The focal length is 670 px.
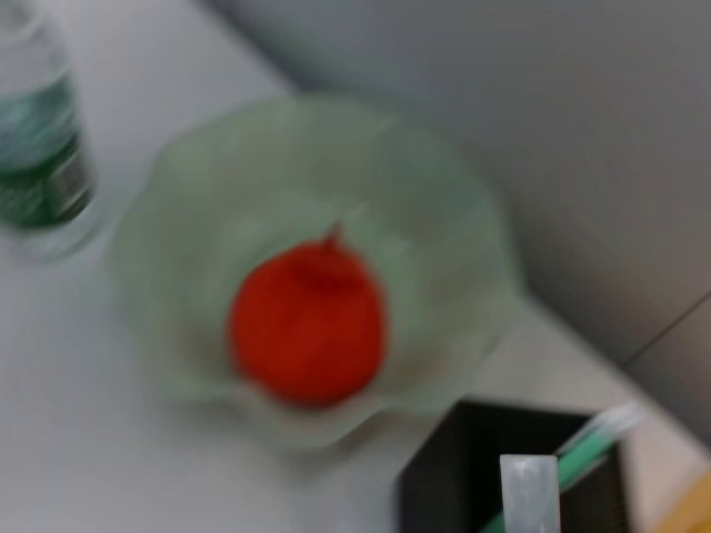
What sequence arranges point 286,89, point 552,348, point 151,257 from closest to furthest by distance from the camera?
point 151,257, point 552,348, point 286,89

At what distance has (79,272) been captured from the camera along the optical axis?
39.1 cm

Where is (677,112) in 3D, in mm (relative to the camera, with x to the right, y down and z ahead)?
(155, -77, 336)

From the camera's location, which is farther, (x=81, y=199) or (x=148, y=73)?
(x=148, y=73)

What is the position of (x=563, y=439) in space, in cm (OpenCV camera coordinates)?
(8.4, 7.2, 28.3)

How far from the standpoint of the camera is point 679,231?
0.38 m

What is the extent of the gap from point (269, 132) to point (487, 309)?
16.6 cm

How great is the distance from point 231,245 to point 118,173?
9.3 centimetres

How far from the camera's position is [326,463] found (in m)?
0.36

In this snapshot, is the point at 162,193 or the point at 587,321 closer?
the point at 162,193

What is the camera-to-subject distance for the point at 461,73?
1.353 ft

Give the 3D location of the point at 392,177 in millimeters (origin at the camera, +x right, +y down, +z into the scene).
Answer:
(19, -58, 431)

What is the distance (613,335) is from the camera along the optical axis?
18.21 inches

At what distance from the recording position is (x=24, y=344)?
1.193ft

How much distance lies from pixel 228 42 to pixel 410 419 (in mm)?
309

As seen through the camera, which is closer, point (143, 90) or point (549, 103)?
point (549, 103)

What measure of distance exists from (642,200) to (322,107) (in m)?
0.19

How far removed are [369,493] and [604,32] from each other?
0.858 feet

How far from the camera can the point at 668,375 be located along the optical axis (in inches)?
17.86

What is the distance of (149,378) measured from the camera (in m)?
0.36

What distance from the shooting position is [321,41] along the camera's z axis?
0.48m

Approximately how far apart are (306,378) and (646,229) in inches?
8.44

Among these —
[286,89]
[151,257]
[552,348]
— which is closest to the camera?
[151,257]
